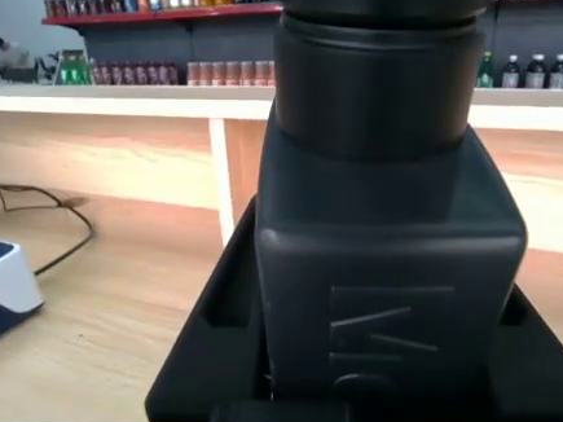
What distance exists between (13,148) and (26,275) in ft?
1.651

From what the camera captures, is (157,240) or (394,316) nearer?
(394,316)

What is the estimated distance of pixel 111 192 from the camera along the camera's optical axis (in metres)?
0.746

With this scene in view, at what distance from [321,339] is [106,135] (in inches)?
27.67

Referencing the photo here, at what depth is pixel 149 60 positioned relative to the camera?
2509mm

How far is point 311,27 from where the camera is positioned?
0.203 feet

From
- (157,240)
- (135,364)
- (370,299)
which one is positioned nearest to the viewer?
(370,299)

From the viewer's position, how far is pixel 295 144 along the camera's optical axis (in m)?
0.073

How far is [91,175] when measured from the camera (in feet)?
2.471

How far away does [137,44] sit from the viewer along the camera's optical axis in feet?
8.188

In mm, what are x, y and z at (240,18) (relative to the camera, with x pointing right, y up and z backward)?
(-209, 987, -2191)

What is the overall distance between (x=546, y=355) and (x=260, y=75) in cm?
215.1

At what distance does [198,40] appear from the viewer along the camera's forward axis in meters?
2.359

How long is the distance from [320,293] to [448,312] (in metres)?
0.020

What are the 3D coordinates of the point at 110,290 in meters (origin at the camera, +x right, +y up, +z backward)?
(-0.180, -0.085, -0.462)

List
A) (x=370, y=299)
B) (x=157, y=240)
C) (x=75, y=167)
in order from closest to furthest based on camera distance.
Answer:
1. (x=370, y=299)
2. (x=157, y=240)
3. (x=75, y=167)

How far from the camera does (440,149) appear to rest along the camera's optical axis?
0.068 metres

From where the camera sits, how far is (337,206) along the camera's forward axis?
61 mm

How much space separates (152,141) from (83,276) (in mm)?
246

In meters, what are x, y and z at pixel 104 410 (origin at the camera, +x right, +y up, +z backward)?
(-0.125, -0.143, -0.307)

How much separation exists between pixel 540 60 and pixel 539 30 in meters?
0.151

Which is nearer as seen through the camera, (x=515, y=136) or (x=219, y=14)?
(x=515, y=136)

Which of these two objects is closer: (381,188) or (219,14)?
(381,188)
